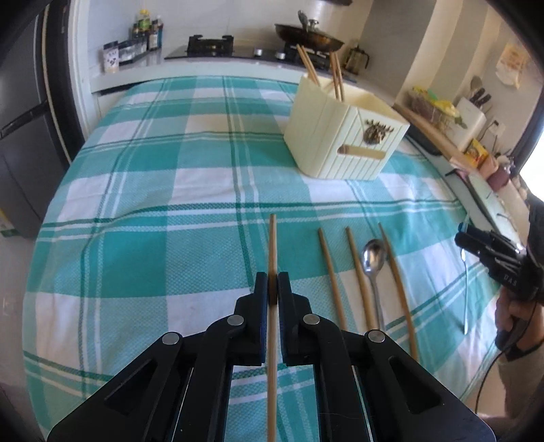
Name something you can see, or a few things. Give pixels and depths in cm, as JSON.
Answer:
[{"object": "small spoon", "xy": [372, 262], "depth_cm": 21.9}, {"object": "single wooden chopstick", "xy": [272, 245], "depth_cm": 15.1}, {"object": "desk", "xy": [153, 204], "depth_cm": 21.4}, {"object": "cream utensil holder", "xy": [343, 136], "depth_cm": 24.0}]

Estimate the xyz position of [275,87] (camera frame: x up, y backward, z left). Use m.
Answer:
(0.399, -0.519, -0.015)

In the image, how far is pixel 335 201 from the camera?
0.280 meters

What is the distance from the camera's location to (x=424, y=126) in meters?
0.489

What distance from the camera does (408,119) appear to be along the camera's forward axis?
1.695 ft

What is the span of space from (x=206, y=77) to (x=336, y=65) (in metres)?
0.404

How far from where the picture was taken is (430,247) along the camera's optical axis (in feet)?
0.902

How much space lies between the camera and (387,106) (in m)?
0.282

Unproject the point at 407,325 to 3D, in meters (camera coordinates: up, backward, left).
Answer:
(-0.118, -0.187, -0.161)

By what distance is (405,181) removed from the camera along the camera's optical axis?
36.9 centimetres

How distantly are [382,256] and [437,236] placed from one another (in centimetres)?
19.2

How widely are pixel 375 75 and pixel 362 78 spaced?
0.265 feet

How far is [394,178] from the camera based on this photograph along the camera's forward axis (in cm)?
36.5

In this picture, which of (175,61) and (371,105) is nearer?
(371,105)

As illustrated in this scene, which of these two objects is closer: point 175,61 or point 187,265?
point 187,265

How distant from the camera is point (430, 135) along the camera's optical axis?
1.488ft

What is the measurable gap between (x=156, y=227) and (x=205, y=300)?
0.094 m
